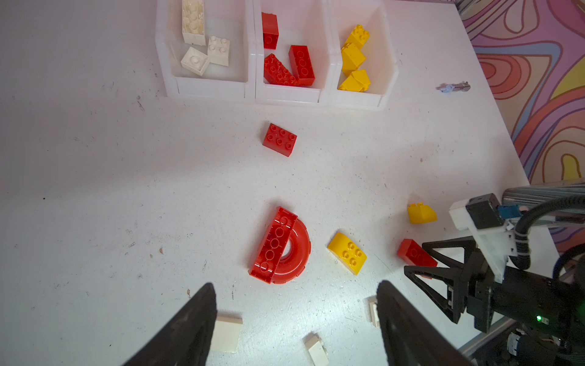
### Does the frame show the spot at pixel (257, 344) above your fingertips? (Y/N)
N.

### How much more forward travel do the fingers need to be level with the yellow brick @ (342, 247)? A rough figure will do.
18 centimetres along the approach axis.

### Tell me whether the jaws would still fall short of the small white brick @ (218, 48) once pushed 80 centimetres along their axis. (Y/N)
N

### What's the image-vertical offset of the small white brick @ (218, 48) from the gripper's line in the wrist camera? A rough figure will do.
Target offset 12 centimetres up.

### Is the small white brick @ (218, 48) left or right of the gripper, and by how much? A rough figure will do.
Looks like 12 centimetres to the left.

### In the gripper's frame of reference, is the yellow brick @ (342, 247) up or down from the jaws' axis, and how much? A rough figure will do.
Move the gripper 15 centimetres down.

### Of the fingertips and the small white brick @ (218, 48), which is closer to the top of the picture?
The small white brick @ (218, 48) is nearer the top of the picture than the fingertips.

